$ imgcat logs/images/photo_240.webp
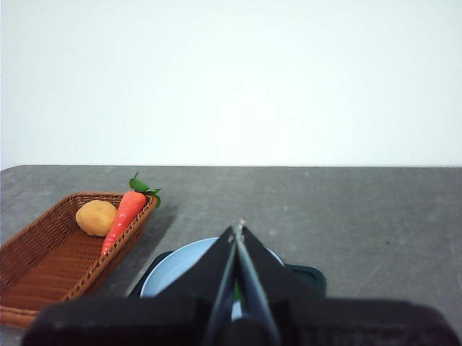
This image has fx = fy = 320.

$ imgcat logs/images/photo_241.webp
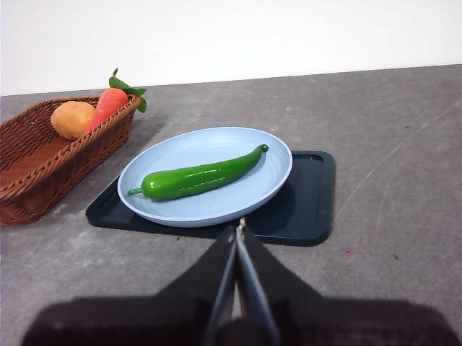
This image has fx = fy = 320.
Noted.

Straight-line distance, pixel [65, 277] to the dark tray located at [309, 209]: 23.8 centimetres.
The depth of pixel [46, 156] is 49.6 centimetres.
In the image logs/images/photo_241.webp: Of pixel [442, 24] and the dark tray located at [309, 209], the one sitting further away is pixel [442, 24].
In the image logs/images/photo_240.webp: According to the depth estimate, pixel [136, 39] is 74.8 centimetres from the camera.
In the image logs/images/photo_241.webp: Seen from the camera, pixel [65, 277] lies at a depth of 29.5 centimetres.
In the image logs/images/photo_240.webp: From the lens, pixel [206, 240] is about 52.0 centimetres away.
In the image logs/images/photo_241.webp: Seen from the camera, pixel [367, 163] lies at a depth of 38.9 centimetres.
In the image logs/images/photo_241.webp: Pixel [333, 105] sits 55.2 centimetres from the camera.
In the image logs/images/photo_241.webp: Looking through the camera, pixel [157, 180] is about 35.2 centimetres away.
